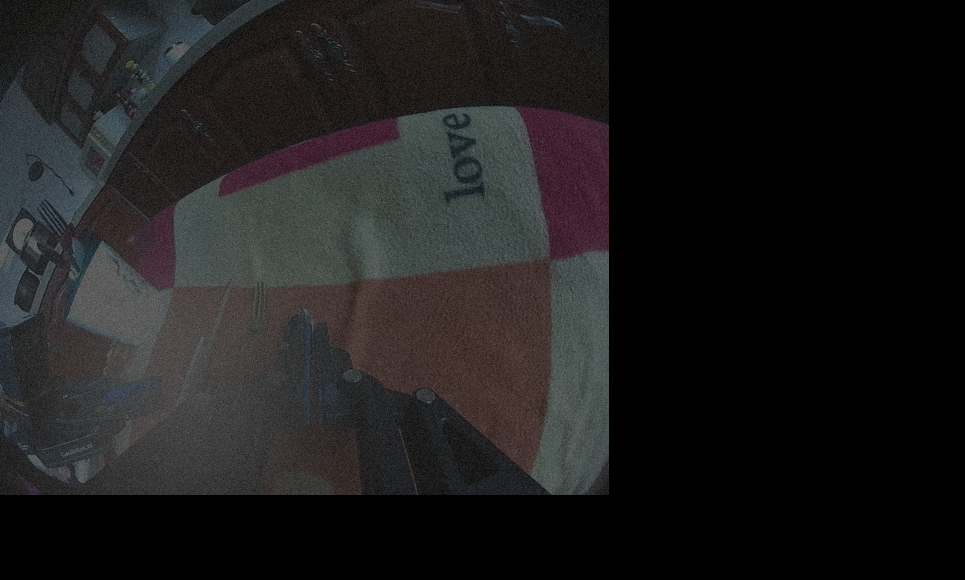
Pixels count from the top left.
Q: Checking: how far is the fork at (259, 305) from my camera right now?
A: I'd say 0.171 m.
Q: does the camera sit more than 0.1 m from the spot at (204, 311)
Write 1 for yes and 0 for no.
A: 1
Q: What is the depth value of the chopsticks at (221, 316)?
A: Somewhere near 0.187 m.
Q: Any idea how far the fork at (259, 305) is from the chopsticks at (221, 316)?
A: Just about 0.043 m.
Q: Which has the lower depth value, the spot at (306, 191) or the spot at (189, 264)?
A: Closer: the spot at (306, 191)
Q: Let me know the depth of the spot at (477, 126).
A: Its depth is about 0.090 m.
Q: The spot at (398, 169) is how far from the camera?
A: That's 0.122 m.
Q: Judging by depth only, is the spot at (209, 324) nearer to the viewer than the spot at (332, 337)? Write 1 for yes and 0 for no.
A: 0
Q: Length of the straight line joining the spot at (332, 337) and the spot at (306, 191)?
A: They're about 0.098 m apart.
